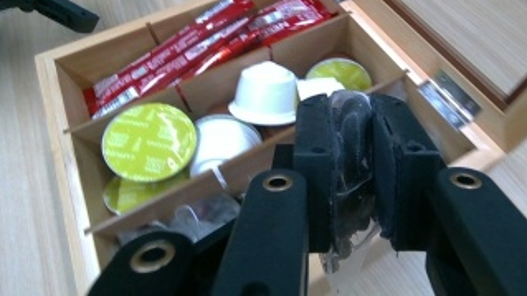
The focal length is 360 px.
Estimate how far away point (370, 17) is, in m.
0.274
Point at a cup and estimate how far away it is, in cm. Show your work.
Pixel: (263, 105)
Edges: (262, 62), (262, 124)
Apparent span = 124 - 62 = 62 px
Physical span ≈ 4.4 cm
Distance from the camera = focal length · physical span / apparent span = 360 · 4.4 / 62 = 25.5 cm
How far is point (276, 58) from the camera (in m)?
0.268
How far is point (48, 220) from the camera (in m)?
0.260
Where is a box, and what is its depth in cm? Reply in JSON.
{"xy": [410, 27], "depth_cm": 24.9}
